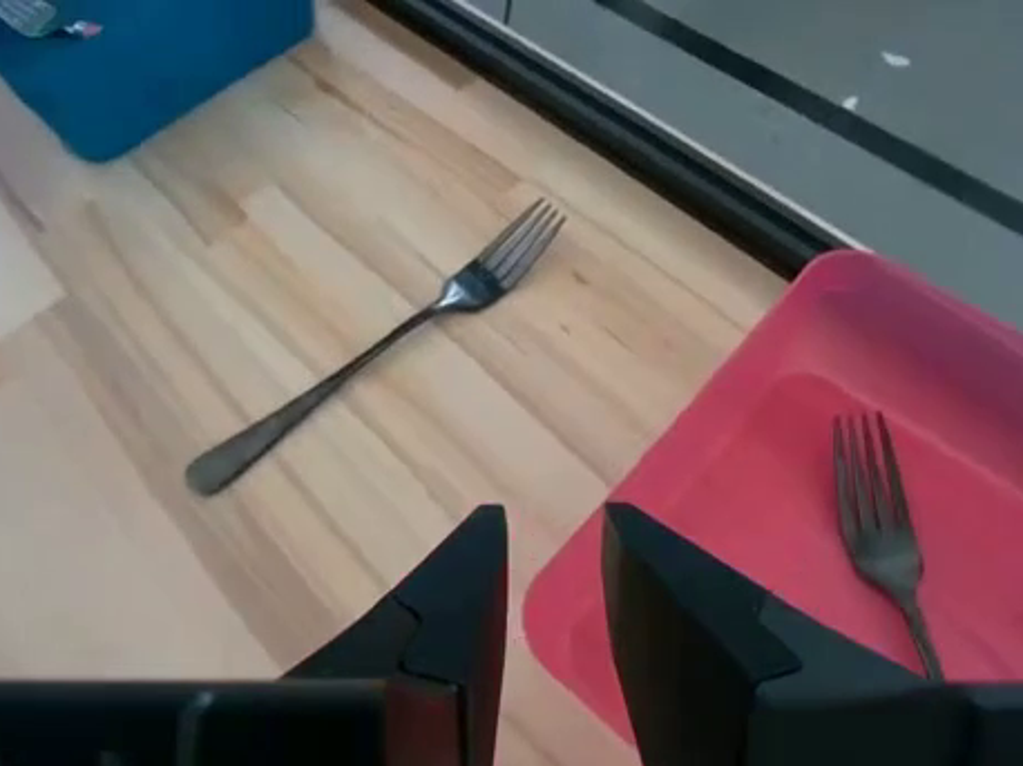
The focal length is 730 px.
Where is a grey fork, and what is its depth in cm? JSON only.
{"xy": [878, 525], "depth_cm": 27.2}
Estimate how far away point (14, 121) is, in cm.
44.2
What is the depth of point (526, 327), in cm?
33.6
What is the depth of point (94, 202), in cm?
40.3
